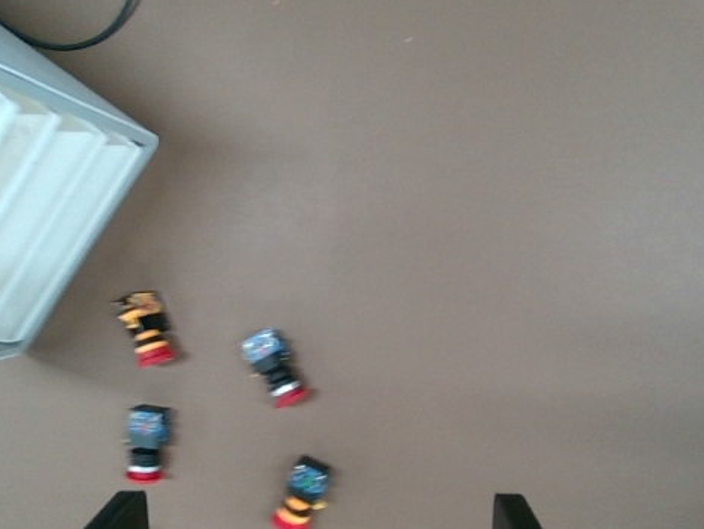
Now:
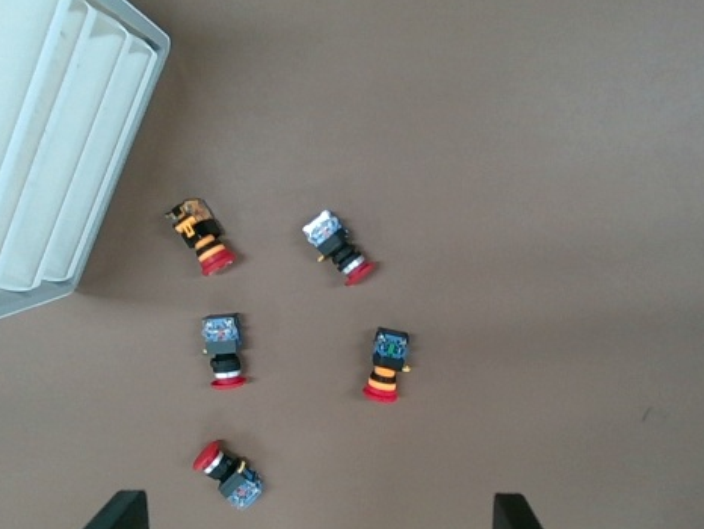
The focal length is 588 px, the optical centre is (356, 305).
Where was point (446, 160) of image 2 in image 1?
[401, 302]
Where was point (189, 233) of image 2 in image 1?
[133, 324]
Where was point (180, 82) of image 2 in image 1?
[161, 178]
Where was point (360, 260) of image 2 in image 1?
[294, 385]
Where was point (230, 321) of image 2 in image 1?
[157, 416]
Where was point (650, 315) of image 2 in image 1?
[592, 507]
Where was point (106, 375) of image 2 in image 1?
[34, 439]
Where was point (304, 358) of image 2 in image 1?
[224, 468]
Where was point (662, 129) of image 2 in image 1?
[633, 315]
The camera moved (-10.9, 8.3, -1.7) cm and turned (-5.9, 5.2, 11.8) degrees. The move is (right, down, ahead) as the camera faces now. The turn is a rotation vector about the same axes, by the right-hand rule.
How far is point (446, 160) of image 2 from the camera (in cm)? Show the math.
Same point in image 1: (401, 302)
Lens distortion: small
Corrected for the turn = (401, 302) rotated by (5.9, -5.2, -11.8) degrees = (340, 238)
Parallax in x = 340 - 446 = -106 px
Pixels from centre = 340 - 356 = -16 px
Depth = (focal length × move right - pixels from centre × move ahead) / parallax = (588 × (-10.9) - (-16) × (-1.7)) / (-106) = (-6409.2 - 27.2) / (-106) = -6436.4 / (-106) = 60.7 cm
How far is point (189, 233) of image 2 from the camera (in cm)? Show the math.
Same point in image 1: (133, 324)
Lens distortion: small
Corrected for the turn = (133, 324) rotated by (5.9, -5.2, -11.8) degrees = (73, 316)
Parallax in x = 73 - 189 = -116 px
Pixels from centre = 73 - 356 = -283 px
Depth = (focal length × move right - pixels from centre × move ahead) / parallax = (588 × (-10.9) - (-283) × (-1.7)) / (-116) = (-6409.2 - 481.1) / (-116) = -6890.3 / (-116) = 59.4 cm
